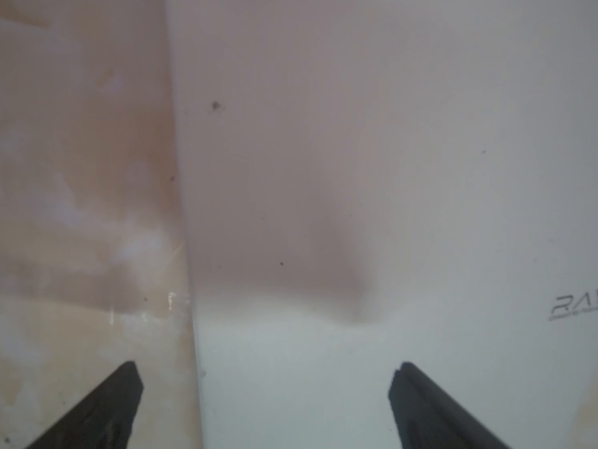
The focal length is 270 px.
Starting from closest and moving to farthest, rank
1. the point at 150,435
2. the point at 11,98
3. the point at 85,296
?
the point at 11,98
the point at 85,296
the point at 150,435

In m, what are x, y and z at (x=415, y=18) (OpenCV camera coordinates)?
(0.037, -0.062, 0.092)

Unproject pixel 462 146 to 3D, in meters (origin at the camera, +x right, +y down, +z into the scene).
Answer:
(0.059, -0.027, 0.108)

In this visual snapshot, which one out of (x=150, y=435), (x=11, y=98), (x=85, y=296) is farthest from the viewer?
(x=150, y=435)

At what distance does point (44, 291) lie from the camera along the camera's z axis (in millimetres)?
91

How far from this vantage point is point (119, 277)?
9.8cm

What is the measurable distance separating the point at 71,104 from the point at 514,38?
0.15m

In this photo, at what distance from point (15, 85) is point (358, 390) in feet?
0.58

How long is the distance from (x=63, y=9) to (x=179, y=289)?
0.306 feet

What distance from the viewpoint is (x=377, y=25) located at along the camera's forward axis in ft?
0.30

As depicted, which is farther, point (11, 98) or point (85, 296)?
point (85, 296)

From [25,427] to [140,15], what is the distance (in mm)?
164

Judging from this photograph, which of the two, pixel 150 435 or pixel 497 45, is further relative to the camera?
pixel 150 435

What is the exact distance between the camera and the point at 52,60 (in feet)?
0.24

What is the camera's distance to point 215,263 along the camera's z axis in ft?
0.34

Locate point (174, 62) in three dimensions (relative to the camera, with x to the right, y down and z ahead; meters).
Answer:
(-0.041, -0.049, 0.083)

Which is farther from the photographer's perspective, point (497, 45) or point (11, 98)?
point (497, 45)

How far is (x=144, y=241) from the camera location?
9.7cm

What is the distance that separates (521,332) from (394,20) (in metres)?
0.15

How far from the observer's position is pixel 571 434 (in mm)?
198

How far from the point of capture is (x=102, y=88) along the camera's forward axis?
0.08 meters

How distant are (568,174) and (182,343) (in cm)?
17.5

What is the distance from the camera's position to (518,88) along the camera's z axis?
0.351 feet
